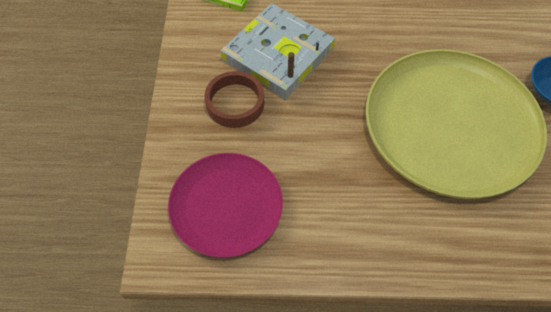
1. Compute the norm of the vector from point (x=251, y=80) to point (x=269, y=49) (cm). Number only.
6.7
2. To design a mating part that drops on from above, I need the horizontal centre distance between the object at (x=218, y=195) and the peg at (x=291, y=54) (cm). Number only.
23.0
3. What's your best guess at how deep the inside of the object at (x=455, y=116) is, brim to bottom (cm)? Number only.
1.8
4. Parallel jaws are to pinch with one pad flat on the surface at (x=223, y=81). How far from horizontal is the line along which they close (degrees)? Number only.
1
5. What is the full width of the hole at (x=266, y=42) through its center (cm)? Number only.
1.6
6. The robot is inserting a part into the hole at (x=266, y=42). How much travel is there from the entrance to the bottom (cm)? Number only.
0.9
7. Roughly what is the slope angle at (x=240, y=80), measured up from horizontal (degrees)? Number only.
90
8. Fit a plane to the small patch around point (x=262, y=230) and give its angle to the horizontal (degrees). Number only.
24
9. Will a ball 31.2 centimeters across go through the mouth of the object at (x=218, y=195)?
no
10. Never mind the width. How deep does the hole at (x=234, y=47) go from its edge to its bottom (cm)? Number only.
0.4
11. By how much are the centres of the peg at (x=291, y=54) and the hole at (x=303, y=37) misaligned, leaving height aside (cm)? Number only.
8.3
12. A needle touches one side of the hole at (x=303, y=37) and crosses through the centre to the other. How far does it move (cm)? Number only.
1.5
